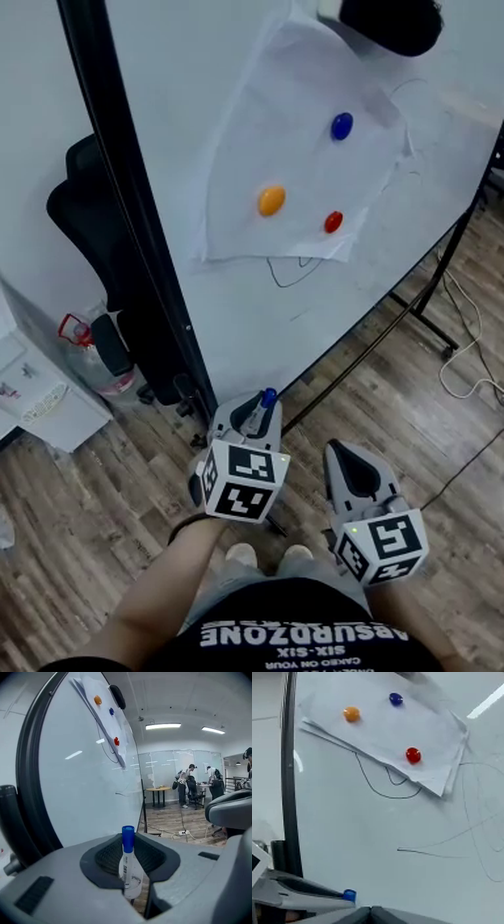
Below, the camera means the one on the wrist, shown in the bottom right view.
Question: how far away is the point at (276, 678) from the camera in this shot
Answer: 1.361 m

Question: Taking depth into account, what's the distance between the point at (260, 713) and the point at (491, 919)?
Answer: 1.835 m

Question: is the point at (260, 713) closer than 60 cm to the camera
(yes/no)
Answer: no

